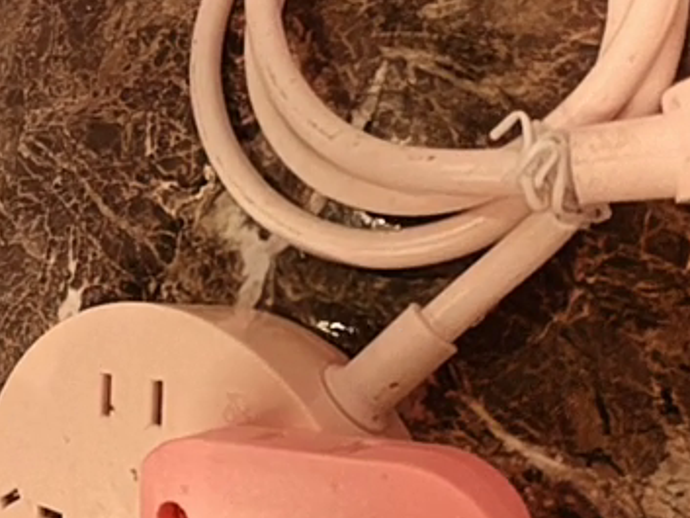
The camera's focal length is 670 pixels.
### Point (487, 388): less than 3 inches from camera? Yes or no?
No

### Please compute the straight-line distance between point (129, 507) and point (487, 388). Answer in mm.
66 millimetres

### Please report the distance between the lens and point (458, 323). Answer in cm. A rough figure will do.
10 centimetres

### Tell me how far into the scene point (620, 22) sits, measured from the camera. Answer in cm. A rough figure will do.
9 centimetres

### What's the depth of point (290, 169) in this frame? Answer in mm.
136 millimetres

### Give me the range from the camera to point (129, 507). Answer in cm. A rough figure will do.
11 centimetres

